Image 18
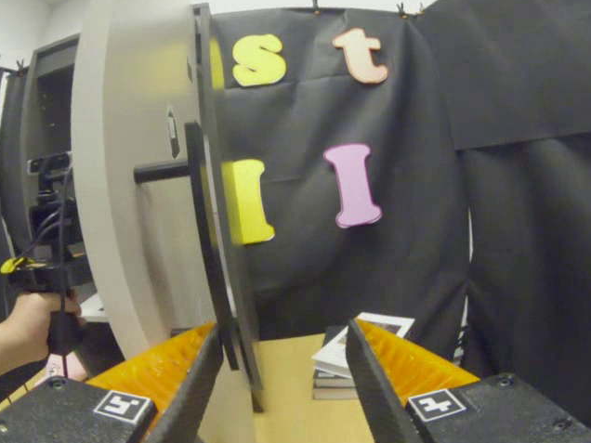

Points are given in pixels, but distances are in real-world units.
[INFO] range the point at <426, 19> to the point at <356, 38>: 34.4 cm.
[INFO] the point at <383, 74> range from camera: 97.9 cm.
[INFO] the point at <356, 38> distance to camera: 96.2 cm.
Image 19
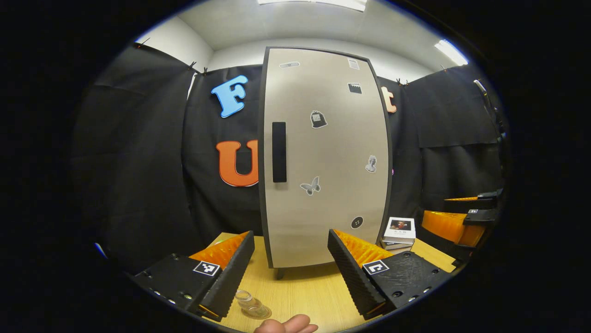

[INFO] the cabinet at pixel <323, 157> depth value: 37.0 cm.
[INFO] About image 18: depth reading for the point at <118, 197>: 11.6 cm.
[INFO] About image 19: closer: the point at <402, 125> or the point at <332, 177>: The point at <332, 177>.
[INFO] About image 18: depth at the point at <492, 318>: 90.9 cm.
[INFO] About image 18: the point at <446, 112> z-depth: 99.5 cm.
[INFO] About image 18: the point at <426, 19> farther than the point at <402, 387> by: 79.8 cm.
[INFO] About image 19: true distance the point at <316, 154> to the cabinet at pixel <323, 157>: 2.0 cm.
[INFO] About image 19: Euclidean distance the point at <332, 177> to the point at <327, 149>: 8.2 cm.
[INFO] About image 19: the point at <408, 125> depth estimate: 88.9 cm.
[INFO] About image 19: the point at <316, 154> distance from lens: 36.8 cm.
